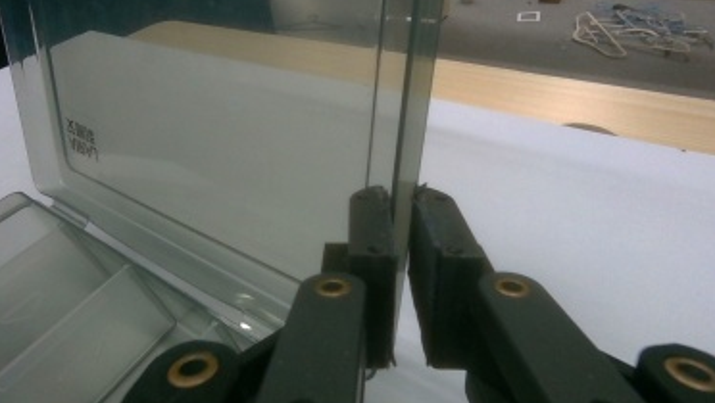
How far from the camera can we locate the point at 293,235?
0.153m

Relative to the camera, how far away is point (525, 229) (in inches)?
7.67

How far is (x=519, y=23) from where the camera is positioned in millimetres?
1914

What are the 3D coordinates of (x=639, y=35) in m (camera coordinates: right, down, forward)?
(1.138, -0.673, 1.663)

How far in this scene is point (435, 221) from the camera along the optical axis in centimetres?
8.9

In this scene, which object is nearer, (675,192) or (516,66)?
(675,192)

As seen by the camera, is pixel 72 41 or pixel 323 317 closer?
pixel 323 317

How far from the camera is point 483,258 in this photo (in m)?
0.076

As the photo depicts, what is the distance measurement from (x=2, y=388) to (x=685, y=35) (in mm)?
2148

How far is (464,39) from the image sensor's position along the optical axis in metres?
1.864

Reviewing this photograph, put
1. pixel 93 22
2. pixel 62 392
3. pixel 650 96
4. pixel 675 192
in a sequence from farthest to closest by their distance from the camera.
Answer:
pixel 650 96 > pixel 675 192 > pixel 93 22 > pixel 62 392

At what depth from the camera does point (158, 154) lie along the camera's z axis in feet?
0.559

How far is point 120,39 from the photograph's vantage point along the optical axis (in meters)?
0.165

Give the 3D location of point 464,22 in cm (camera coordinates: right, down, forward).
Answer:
(51.4, -86.7, 199.3)

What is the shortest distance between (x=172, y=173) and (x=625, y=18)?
7.157ft

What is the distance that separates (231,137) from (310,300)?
0.103 meters

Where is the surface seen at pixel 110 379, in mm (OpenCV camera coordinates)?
(-93, 67, 157)

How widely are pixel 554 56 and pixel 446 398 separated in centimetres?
181.8

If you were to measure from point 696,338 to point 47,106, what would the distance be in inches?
11.37

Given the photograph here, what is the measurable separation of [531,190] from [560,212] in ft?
0.061

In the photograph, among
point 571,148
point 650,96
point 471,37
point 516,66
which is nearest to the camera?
point 571,148

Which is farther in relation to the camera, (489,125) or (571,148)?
(489,125)

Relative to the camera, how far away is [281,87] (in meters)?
0.132
